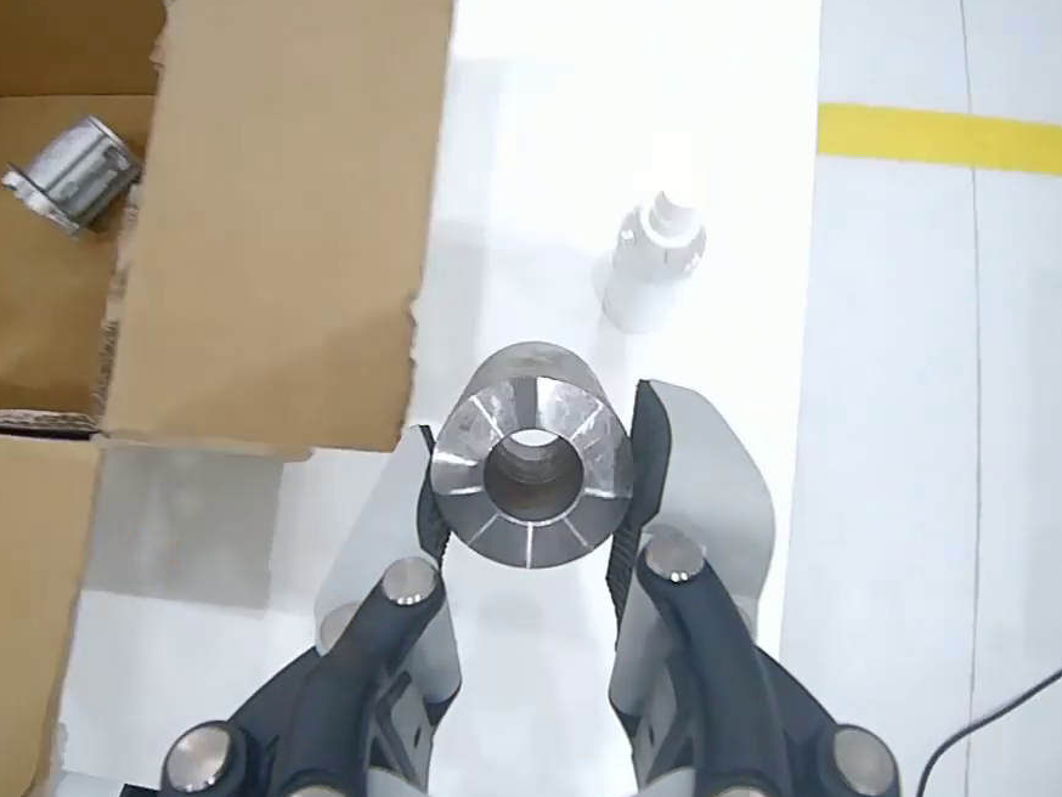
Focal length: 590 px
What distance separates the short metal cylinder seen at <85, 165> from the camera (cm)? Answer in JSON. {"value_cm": 32.4}
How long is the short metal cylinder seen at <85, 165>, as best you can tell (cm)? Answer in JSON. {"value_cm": 6.2}
